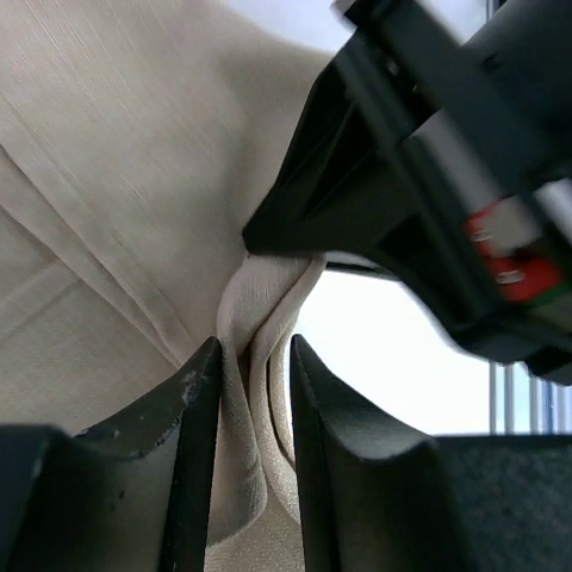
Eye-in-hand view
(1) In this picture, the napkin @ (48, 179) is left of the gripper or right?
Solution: Left.
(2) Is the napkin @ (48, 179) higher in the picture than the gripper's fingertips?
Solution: Yes.
